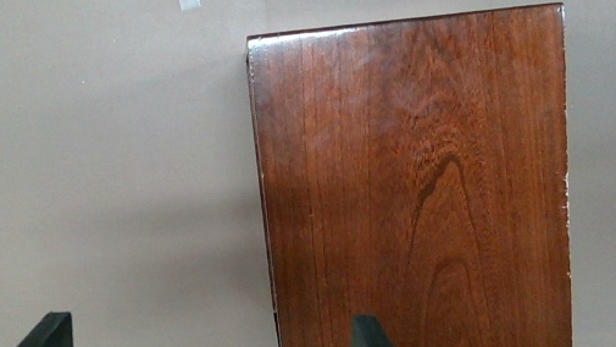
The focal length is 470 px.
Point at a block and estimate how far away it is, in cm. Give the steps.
Position in the image: (411, 136)
Edges: (265, 231), (567, 198)
Span in pixels = √((567 − 265)² + (231 − 198)²) = 304 px
Real span ≈ 25.6 cm
Depth = focal length × real span ÷ span in pixels = 470 × 25.6 ÷ 304 = 39.6 cm
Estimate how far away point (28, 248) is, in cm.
61.1
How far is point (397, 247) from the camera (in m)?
0.398
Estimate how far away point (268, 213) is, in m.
0.393
